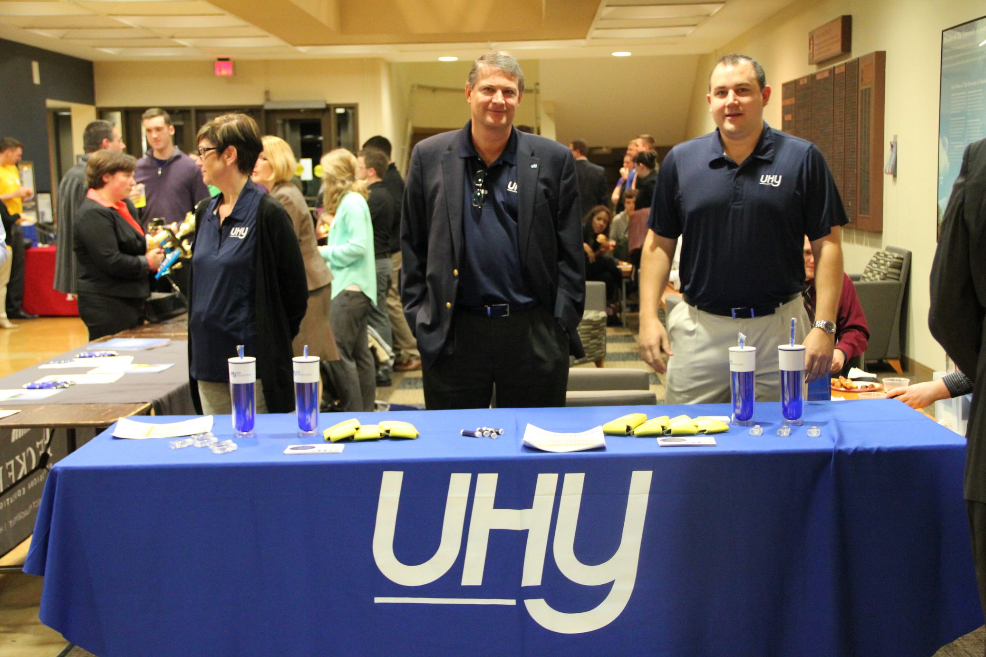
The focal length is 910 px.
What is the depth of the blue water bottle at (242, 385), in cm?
234.2
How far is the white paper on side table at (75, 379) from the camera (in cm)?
337.9
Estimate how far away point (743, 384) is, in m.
2.31
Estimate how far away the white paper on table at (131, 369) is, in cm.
355.3
